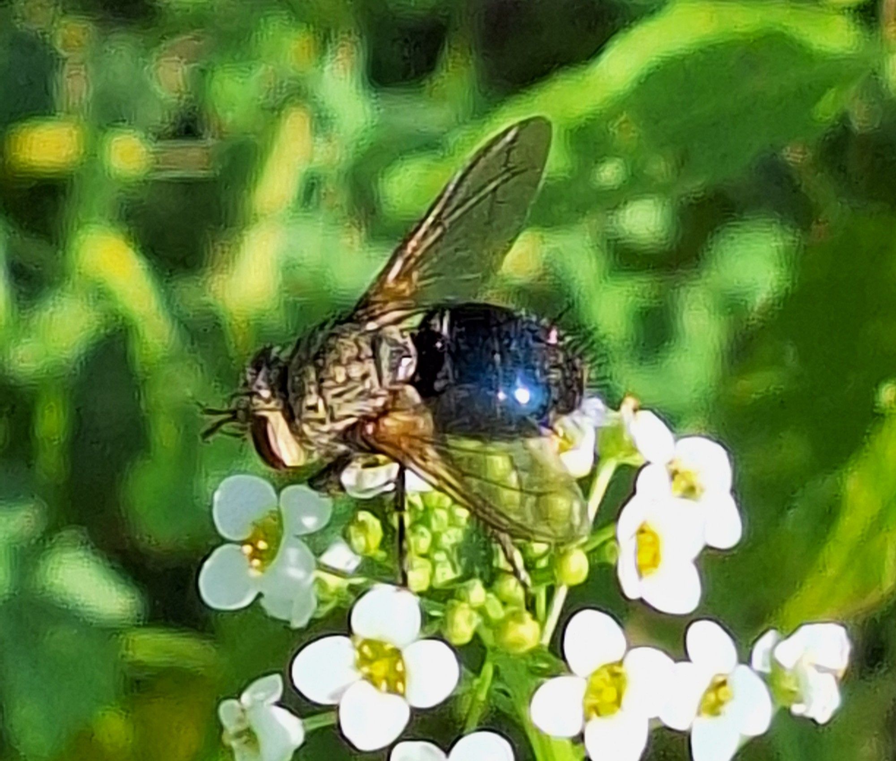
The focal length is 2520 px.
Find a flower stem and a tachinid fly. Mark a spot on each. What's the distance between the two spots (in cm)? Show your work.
Flower stem: at (591, 515), depth ≈ 7.8 cm
Tachinid fly: at (441, 364), depth ≈ 7.8 cm
Offset in the image plane ≈ 0.7 cm
Depth offset = 7.8 − 7.8 = 0.0 cm
Total distance = √(offset in the image plane² + depth offset²) = √(0.7² + 0.0²) = 0.7 cm
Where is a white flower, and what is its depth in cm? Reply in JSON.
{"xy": [378, 669], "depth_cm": 7.8}
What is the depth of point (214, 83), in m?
0.10
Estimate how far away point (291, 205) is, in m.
0.10
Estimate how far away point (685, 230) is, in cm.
9.6
